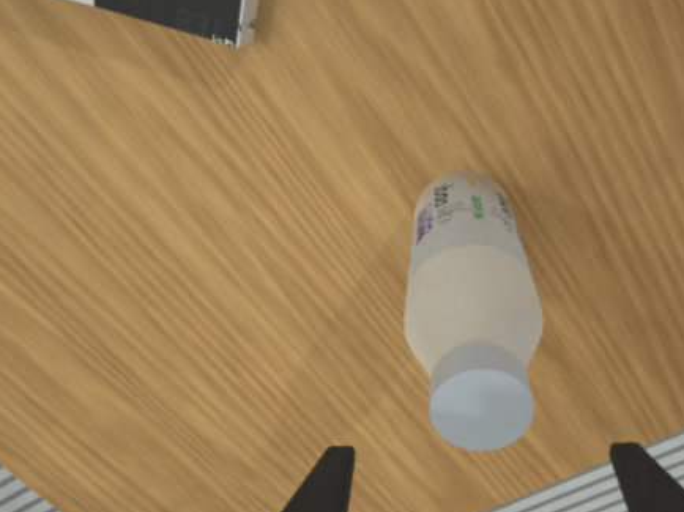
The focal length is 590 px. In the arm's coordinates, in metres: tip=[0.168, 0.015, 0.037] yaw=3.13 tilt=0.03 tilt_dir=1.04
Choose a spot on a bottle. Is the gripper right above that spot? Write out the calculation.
Bottle: at (472, 311)
Where the gripper would land: (476, 397)
Gap right in the picture ≈ 0.001 m
Gap up in the picture ≈ 0.012 m
Picture right, in the arm's axes = (cos(yaw), sin(yaw)) = (cos(3.13), sin(3.13)) = (-1.000, 0.012)
Picture up, in the arm's axes = (-sin(yaw), cos(yaw)) = (-0.012, -1.000)
Move = gap right * picture right + gap up * picture up = 0.001 * (-1.000, 0.012) + 0.012 * (-0.012, -1.000) = (-0.001, -0.012) m
Target = tip + move = (0.168, 0.015) + (-0.001, -0.012) = (0.167, 0.003) m
Length of the move = sqrt((-0.001)^2 + (-0.012)^2) = 0.012 m
Lined up (within 0.02 m)? 0.012 < 0.02, so yes
